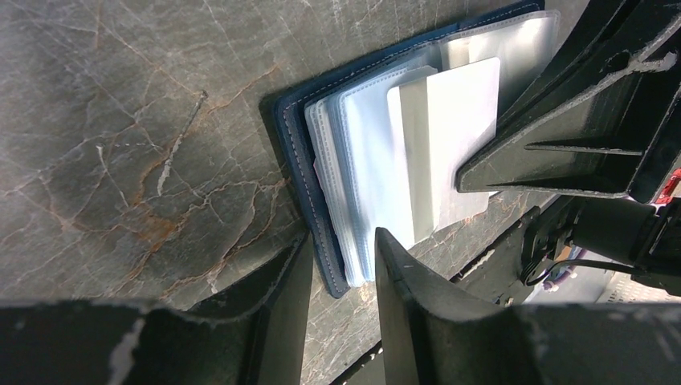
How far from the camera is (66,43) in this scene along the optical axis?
8.4 centimetres

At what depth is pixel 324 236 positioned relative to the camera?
0.156 m

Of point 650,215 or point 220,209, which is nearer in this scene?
point 220,209

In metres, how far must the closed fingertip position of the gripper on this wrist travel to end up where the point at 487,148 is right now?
0.083

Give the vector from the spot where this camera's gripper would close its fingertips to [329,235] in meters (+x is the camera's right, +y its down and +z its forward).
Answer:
(-0.005, 0.000, 0.008)

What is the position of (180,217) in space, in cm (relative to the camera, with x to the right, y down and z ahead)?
(-5.5, 0.8, 11.5)

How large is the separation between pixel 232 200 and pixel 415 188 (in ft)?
0.274

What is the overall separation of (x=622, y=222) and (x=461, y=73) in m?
0.285

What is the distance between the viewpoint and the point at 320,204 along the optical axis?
147 mm

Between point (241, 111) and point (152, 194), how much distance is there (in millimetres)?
39

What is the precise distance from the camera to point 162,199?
110mm

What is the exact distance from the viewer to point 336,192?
143mm

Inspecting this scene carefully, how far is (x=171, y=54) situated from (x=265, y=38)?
1.19 inches

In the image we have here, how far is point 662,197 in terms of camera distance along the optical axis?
0.159m

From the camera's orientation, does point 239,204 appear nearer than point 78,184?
No

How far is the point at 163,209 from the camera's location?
0.111m

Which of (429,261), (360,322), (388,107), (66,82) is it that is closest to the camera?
(66,82)

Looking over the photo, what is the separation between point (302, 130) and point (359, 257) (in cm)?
6.8

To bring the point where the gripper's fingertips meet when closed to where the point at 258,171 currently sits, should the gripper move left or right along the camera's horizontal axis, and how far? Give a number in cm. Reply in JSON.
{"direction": "left", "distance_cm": 3.0}

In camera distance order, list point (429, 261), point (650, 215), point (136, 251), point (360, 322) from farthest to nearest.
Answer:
point (650, 215) > point (429, 261) > point (360, 322) > point (136, 251)

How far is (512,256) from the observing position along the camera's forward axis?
31.6 centimetres

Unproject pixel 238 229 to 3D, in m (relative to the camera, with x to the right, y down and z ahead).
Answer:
(-0.040, 0.014, 0.131)

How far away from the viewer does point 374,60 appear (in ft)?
0.468

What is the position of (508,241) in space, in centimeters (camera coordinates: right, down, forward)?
(14.1, 4.1, 30.0)

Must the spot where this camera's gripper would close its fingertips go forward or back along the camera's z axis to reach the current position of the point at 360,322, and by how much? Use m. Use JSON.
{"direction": "forward", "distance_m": 0.051}

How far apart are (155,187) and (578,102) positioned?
0.166 m

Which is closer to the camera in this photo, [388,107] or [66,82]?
[66,82]
